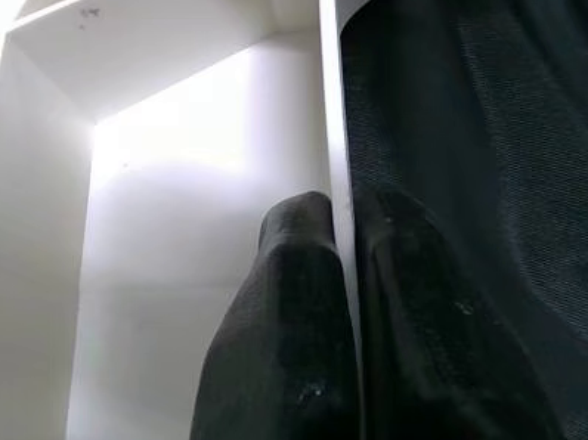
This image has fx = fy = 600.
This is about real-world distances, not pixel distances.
| pixel <429, 149> to pixel <316, 239> straight line | 69 mm. |
| pixel <429, 149> depth (from camera) | 136 mm. |
| pixel <316, 239> camera distance | 75 mm. |
